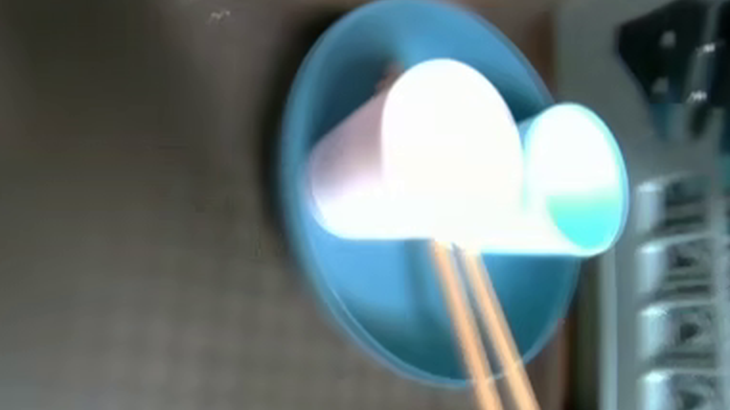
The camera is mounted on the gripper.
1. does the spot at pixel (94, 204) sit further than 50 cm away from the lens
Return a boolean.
False
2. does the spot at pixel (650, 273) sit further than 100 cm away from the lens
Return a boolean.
False
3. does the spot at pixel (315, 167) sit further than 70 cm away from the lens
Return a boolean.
False
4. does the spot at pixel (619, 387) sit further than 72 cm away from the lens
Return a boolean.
False
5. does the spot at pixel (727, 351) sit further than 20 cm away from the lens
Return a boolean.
True
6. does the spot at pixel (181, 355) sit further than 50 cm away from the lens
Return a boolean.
False
